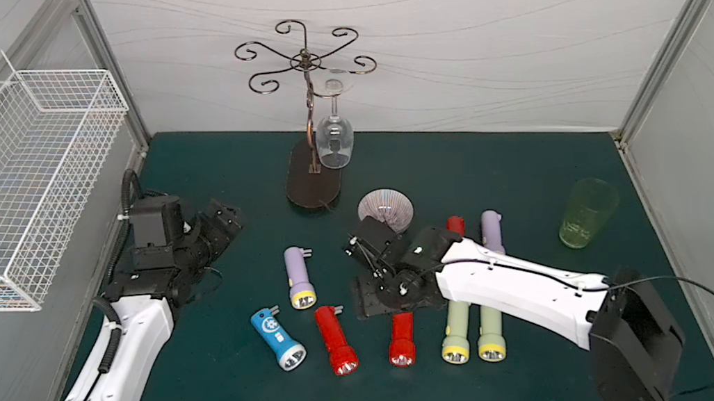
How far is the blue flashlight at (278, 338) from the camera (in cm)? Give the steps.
Physical span ≈ 12.2 cm
Endpoints: (260, 308), (296, 367)
Span in pixels = √((296 − 260)² + (367 − 308)²) = 69 px
Focal length ≈ 510 px
Distance = focal length × physical span ÷ span in pixels = 510 × 12.2 ÷ 69 = 90.2 cm
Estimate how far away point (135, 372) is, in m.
0.497
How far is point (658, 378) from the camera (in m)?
0.487
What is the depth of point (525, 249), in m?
1.010
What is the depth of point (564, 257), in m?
1.048
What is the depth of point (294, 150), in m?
1.192
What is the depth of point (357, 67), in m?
0.896
